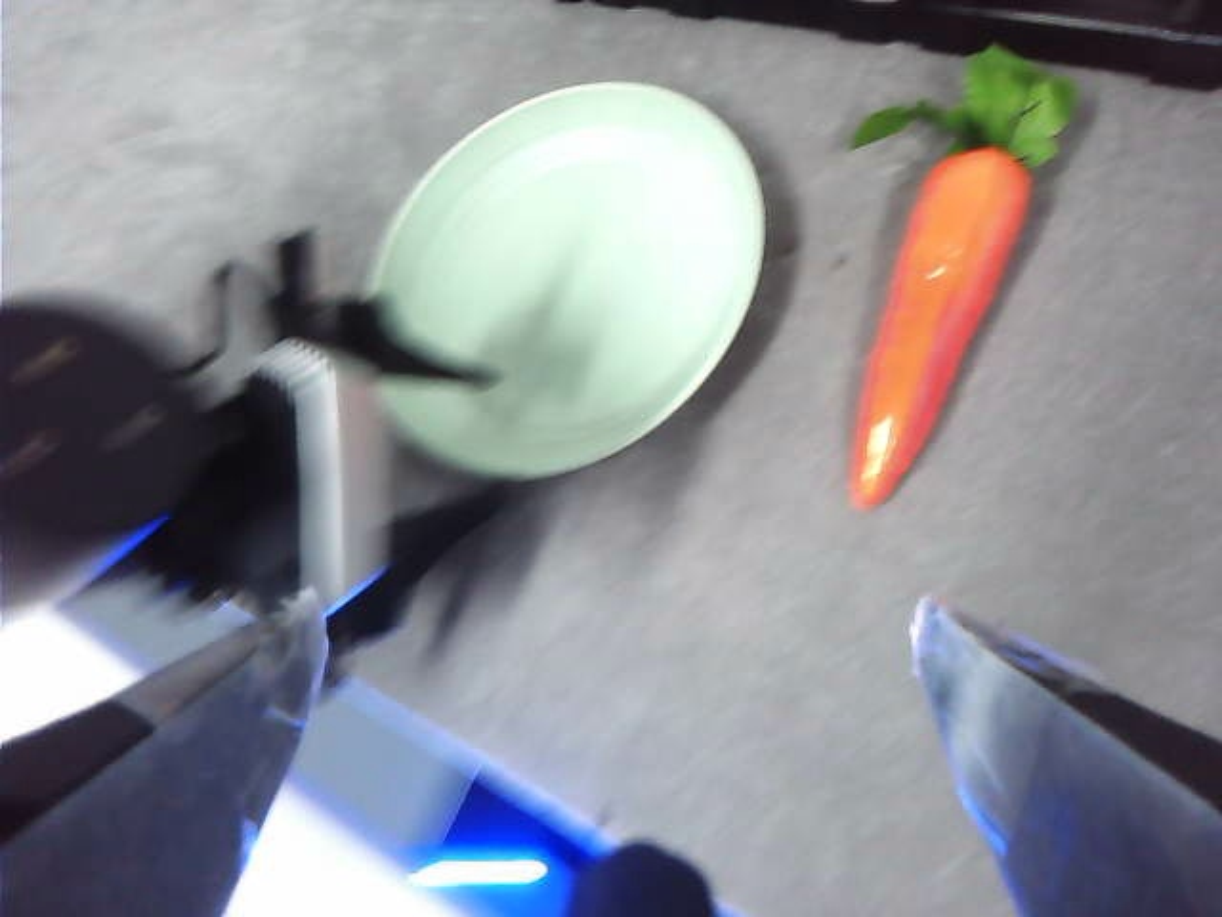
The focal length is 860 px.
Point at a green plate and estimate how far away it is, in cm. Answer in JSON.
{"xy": [575, 253], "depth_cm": 42.5}
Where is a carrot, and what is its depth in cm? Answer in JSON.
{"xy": [965, 224], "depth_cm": 32.2}
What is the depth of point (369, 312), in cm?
32.7
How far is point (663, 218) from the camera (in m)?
0.414
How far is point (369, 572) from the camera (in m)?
0.267
